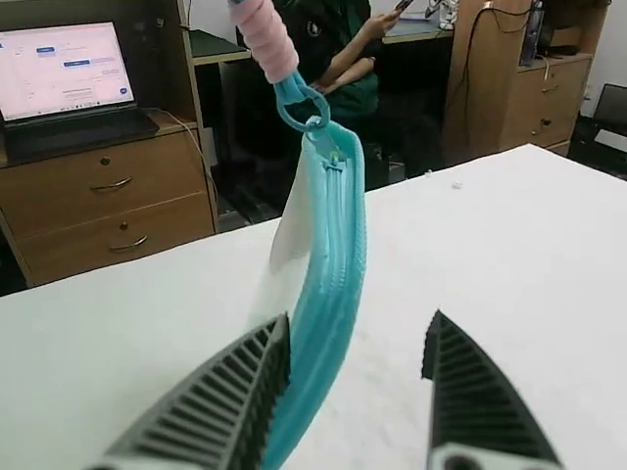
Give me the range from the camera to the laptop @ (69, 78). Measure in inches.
46.0 in.

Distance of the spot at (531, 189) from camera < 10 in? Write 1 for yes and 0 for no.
0

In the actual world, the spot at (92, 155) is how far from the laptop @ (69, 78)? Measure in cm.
25.4 cm.

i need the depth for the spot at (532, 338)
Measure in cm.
34.4 cm.

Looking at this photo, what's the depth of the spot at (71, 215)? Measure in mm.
1113 mm.

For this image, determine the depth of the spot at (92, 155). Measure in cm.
108.5 cm.

